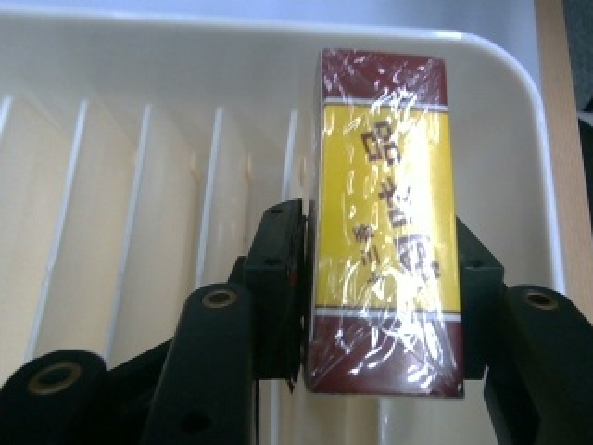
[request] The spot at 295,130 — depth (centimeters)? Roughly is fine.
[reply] about 15 cm
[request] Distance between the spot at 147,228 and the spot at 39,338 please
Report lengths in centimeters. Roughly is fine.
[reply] about 5 cm
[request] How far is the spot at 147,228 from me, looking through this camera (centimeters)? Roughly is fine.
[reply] about 14 cm
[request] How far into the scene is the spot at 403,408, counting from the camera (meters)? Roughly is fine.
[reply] about 0.17 m
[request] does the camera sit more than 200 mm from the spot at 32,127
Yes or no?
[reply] no
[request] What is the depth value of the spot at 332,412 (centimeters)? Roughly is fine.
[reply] about 17 cm
